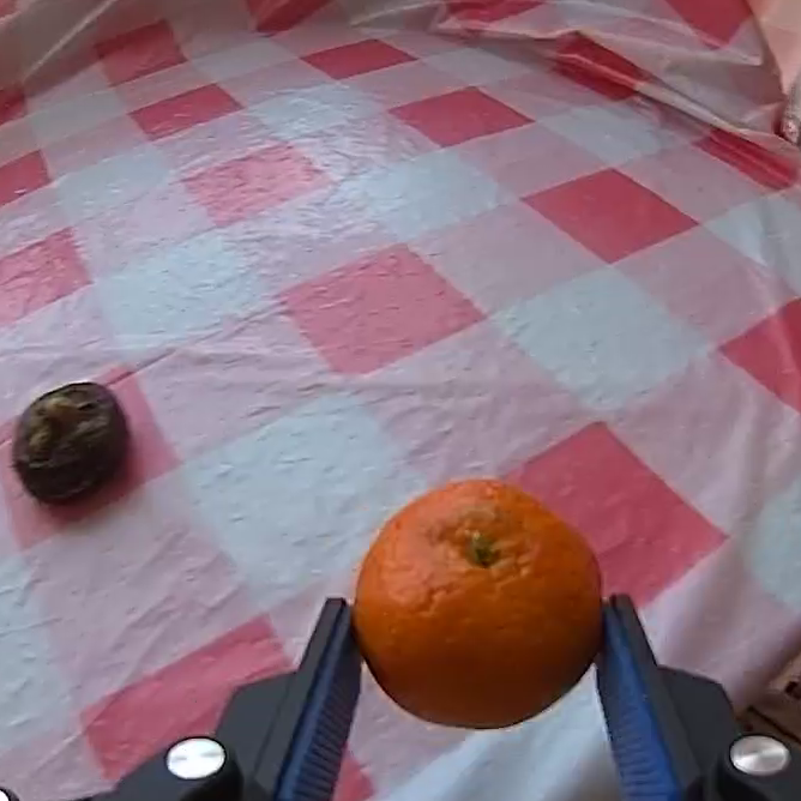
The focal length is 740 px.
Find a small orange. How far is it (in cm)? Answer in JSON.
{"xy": [481, 597], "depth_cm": 10.2}
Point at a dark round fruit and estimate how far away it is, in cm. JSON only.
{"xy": [74, 434], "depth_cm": 18.7}
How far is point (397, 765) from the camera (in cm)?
15.3
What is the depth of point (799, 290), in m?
0.268
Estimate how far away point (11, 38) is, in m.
0.368
